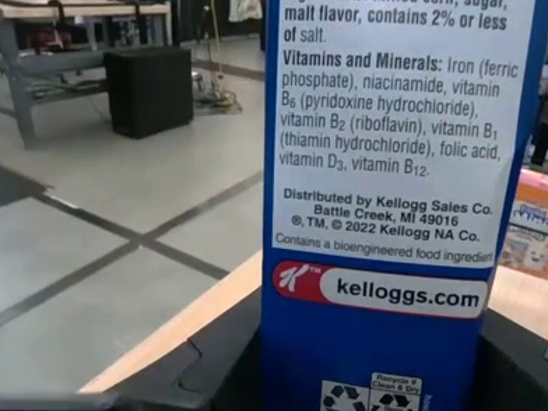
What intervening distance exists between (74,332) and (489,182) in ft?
5.873

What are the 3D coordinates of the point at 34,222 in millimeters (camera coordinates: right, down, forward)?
(-1155, 88, 2302)

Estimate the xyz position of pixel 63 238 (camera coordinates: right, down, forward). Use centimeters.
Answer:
(-97.1, 15.6, 219.3)

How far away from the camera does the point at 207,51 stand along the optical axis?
5.033 meters

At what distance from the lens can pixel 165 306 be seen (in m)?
1.776

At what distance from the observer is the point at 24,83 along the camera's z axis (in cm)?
309.9

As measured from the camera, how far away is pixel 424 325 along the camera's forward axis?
72 mm

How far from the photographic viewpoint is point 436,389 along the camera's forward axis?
7.4cm

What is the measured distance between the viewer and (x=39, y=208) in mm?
2436

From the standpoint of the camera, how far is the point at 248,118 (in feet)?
13.401

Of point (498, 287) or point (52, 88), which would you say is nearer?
point (498, 287)

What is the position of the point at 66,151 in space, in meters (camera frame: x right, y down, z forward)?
(-1.359, -0.350, 3.139)

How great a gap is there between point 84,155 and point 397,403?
10.839 ft

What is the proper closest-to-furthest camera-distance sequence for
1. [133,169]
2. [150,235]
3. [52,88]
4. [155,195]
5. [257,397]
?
[257,397] → [150,235] → [155,195] → [133,169] → [52,88]

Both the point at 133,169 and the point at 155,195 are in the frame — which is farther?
the point at 133,169

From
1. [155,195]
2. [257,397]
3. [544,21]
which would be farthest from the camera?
[155,195]

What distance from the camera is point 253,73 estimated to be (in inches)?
216.17

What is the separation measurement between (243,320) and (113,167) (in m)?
3.069

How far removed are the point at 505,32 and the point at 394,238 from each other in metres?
0.034

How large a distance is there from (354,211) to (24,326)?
73.46 inches

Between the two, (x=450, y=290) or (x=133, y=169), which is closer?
(x=450, y=290)

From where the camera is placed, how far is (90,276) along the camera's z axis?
6.332 feet

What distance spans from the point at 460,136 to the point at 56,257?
87.39 inches
